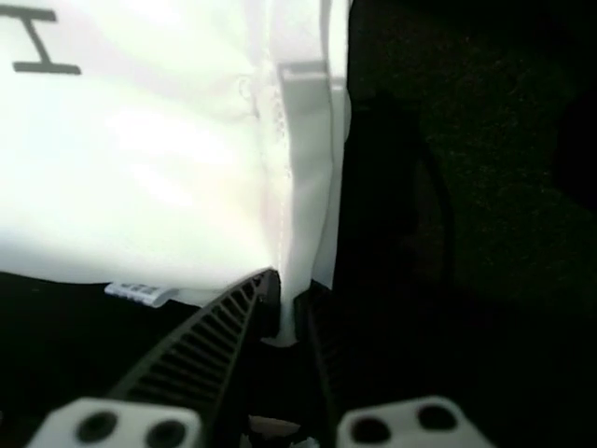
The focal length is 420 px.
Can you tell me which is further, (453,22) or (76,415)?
(453,22)

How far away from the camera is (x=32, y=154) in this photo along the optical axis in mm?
142

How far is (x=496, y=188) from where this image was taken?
15.6cm

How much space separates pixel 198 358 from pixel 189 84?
8.1 centimetres

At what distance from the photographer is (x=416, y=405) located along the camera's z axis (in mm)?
77

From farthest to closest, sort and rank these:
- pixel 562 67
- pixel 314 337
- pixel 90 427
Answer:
pixel 562 67 > pixel 314 337 > pixel 90 427

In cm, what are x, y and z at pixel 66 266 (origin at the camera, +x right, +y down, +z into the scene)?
(-8.3, 1.7, 15.5)

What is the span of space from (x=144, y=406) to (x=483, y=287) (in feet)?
0.499

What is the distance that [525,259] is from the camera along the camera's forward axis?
173 mm

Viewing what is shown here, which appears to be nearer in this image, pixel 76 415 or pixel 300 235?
pixel 76 415

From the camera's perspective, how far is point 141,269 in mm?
153

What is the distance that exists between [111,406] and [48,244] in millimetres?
96

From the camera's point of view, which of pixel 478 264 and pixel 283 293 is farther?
pixel 478 264

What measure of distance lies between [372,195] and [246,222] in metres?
0.051

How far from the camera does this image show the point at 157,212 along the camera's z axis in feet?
0.480

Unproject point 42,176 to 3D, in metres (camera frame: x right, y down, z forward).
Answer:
(-0.085, -0.014, 0.145)

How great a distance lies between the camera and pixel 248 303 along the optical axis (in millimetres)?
119

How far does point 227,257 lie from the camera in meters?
0.148

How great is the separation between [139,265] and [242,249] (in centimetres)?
3.8

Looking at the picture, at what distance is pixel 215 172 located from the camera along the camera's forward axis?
5.48 inches

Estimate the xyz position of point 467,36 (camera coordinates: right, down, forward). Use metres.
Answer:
(0.052, -0.054, 0.127)

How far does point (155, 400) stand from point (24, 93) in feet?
0.359

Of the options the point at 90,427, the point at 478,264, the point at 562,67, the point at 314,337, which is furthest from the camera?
the point at 478,264
